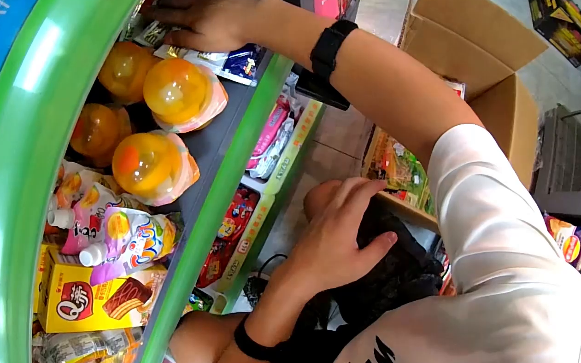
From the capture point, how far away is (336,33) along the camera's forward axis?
244 mm

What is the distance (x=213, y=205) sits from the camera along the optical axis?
0.363m

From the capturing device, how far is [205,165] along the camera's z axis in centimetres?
35.9

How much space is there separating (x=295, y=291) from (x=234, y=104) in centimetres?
24.3

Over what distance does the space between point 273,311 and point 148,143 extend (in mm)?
234

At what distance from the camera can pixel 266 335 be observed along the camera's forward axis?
11.57 inches

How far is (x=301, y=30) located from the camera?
267mm

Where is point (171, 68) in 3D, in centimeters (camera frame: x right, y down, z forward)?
(-12.5, -12.4, 27.0)

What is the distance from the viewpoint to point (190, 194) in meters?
0.356

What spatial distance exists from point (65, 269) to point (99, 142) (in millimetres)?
162

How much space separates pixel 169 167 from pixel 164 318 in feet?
0.771

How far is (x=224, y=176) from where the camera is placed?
365mm

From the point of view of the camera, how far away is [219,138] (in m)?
0.360

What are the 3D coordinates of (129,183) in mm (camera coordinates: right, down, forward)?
(-166, 1, 260)

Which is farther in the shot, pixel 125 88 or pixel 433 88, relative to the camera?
pixel 125 88

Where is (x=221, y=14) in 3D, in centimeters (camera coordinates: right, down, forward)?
(-7.7, -20.4, 29.4)

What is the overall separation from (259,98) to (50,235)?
31.8 centimetres

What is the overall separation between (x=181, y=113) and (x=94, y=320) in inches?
10.75

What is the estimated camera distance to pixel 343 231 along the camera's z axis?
301mm
